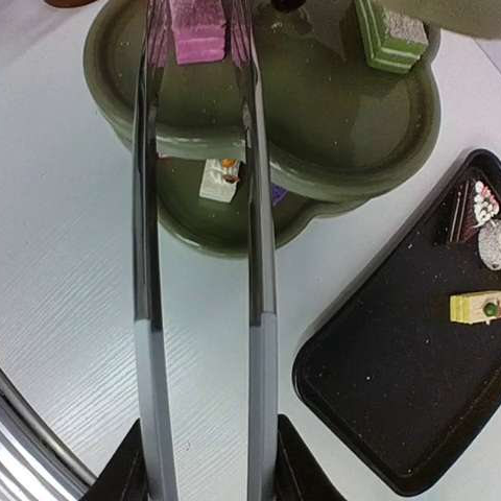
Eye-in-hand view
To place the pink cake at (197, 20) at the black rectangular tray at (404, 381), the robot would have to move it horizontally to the right in the image.
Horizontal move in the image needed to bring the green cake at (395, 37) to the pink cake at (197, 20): left.
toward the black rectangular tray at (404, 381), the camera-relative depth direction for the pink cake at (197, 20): farther
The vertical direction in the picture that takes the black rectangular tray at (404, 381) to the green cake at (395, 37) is up.
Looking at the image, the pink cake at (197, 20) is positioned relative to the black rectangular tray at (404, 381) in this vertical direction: up.
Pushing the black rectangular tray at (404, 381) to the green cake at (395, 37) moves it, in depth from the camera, closer
